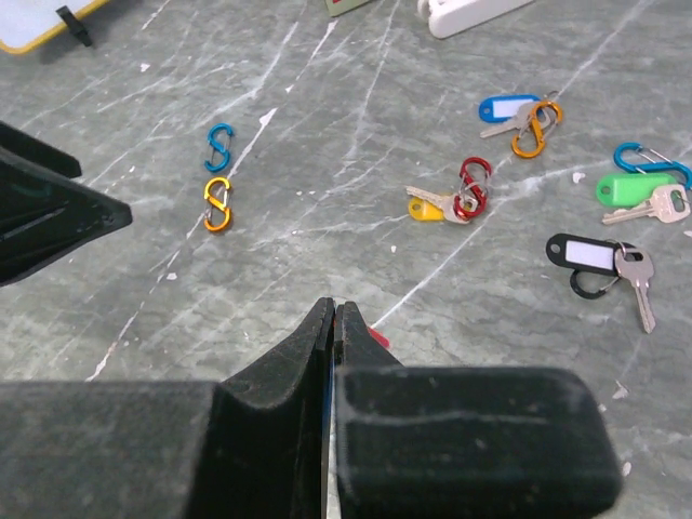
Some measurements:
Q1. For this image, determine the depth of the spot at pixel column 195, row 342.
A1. about 311 mm

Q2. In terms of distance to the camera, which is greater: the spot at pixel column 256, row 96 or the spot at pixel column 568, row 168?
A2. the spot at pixel column 256, row 96

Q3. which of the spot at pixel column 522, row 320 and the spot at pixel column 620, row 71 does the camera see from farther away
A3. the spot at pixel column 620, row 71

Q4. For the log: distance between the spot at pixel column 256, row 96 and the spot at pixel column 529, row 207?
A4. about 265 mm

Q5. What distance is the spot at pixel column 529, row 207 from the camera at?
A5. about 300 mm

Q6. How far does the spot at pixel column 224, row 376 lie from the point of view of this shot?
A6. about 296 mm

